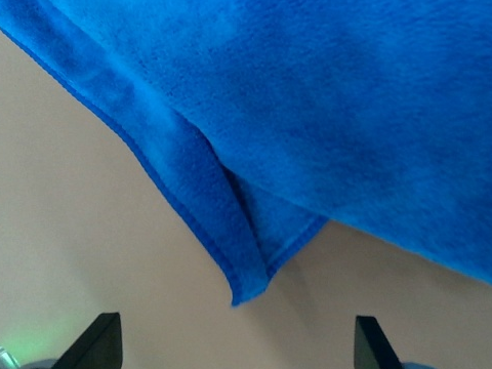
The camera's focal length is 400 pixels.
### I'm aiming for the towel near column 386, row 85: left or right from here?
Right.

